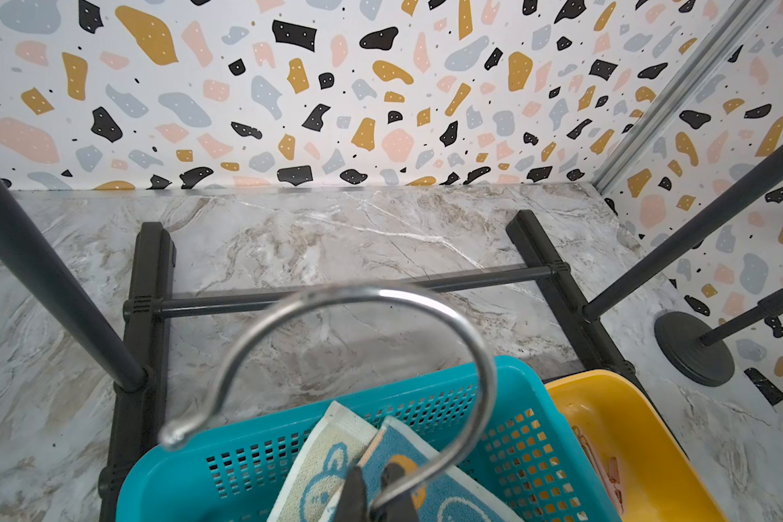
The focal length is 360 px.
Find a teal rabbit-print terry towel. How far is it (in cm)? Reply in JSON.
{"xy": [339, 440], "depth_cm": 27.6}
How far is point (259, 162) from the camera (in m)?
0.528
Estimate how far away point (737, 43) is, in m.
0.543
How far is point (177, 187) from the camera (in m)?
0.520
